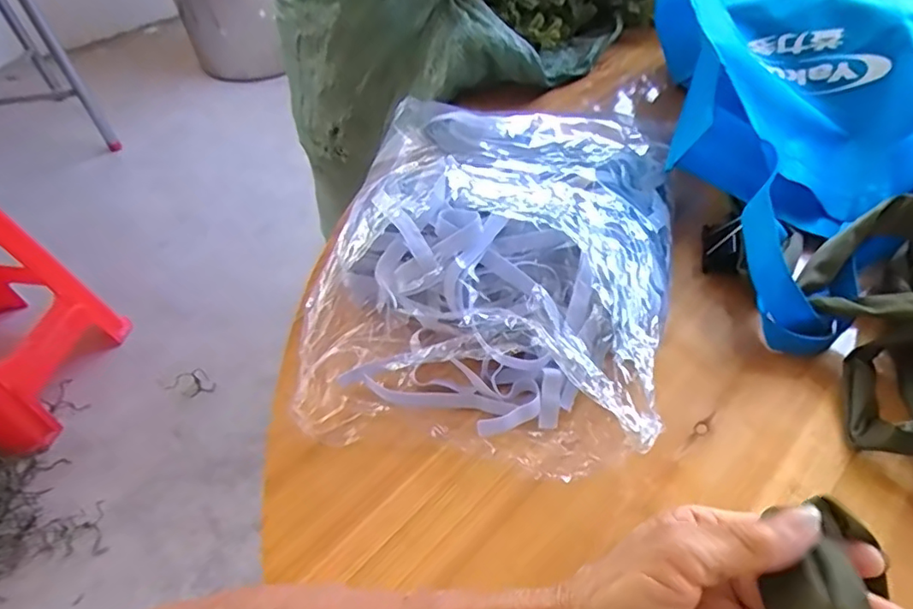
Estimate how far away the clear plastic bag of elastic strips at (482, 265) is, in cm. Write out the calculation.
Endpoints: (537, 111), (537, 474)
Real span ≈ 27.8 cm
Span in the image = 474 − 111 = 363 px
Focal length ≈ 580 px
Depth = focal length × real span ÷ span in the image = 580 × 27.8 ÷ 363 = 44.4 cm
